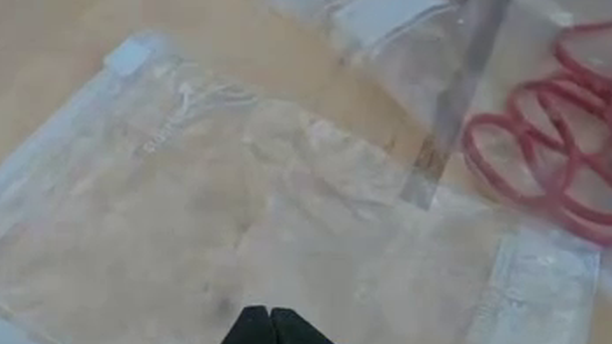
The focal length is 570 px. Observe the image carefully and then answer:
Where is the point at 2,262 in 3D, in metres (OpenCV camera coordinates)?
(-0.076, 0.022, 0.132)

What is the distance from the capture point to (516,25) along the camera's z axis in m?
0.26

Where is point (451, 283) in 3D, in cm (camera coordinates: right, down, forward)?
(4.1, 3.2, 16.7)

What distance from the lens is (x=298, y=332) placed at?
0.293 ft

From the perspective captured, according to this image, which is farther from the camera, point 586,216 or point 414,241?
point 586,216

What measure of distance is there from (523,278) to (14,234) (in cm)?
14.4

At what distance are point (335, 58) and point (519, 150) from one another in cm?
7.1

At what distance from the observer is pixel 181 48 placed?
195mm

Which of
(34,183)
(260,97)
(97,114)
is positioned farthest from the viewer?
(260,97)

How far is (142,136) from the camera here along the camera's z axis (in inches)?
6.62

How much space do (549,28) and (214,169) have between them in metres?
0.17

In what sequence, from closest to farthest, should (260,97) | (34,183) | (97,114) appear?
(34,183), (97,114), (260,97)

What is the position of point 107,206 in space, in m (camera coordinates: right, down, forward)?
(-0.054, 0.009, 0.150)

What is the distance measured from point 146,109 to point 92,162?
2.7 centimetres

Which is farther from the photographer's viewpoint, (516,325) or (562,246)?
(562,246)

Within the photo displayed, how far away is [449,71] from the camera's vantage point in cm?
22.7

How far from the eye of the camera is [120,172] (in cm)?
15.8

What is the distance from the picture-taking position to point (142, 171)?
6.32 inches

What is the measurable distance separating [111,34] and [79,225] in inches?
3.01

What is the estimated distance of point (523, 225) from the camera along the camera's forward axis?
0.19 m

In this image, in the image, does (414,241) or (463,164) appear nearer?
(414,241)

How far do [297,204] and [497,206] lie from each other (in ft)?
0.22

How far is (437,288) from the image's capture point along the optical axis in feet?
0.54
